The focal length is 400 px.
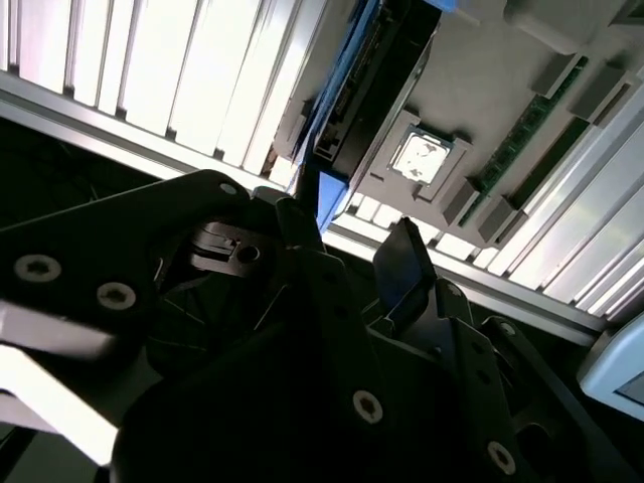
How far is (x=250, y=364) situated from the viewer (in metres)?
0.072

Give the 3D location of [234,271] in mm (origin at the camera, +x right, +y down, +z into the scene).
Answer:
(-23, 8, 105)

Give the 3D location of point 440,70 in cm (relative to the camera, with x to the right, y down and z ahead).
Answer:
(8.3, -11.7, 27.5)

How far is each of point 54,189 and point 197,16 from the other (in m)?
1.231

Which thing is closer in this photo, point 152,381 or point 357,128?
point 152,381

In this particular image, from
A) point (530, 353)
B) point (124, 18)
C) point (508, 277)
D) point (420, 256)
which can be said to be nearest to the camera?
point (530, 353)

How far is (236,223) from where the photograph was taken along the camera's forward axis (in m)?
0.105

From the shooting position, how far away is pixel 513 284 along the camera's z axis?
375mm

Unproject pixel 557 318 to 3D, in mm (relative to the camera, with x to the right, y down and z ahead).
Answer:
(240, 80, 399)

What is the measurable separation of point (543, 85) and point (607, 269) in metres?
0.198

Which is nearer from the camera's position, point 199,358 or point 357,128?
point 199,358

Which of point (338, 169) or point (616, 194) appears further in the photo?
point (616, 194)

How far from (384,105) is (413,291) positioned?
6.9 cm

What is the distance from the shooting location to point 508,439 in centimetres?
7.3

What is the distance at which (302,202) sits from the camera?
129 millimetres

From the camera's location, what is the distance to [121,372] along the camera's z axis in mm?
66

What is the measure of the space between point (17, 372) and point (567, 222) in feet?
1.249

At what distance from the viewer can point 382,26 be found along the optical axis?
0.133 meters

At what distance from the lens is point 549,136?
0.294m

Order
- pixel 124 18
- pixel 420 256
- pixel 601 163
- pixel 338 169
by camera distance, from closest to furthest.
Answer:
pixel 420 256 → pixel 338 169 → pixel 124 18 → pixel 601 163

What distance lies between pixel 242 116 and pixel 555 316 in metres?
0.357

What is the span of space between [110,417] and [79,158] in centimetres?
135.6

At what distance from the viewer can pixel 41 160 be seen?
1.197m
